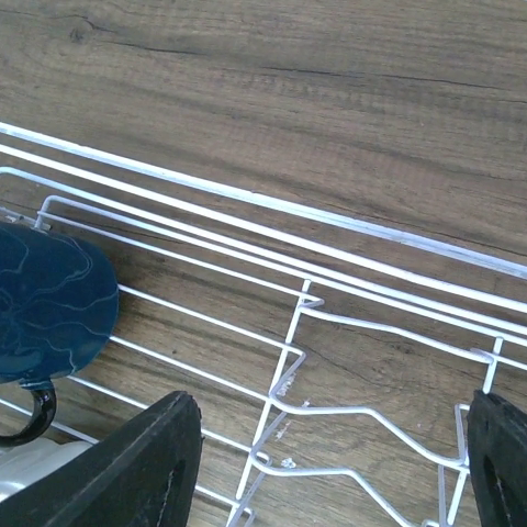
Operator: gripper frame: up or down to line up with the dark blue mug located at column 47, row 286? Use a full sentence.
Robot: For pointing at the dark blue mug located at column 47, row 286, the required vertical shift in the tool frame is down.
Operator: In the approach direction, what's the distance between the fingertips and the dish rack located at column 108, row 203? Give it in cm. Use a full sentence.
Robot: Projected onto the approach axis, the distance from the fingertips to the dish rack comes to 21.1 cm.
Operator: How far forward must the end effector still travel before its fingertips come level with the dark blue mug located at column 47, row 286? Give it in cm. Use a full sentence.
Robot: The forward offset of the dark blue mug from the gripper's fingertips along the gripper's axis is 11.9 cm.
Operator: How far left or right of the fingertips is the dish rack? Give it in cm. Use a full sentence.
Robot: For the fingers to line up with the dish rack, the hand should shift 15.6 cm left.
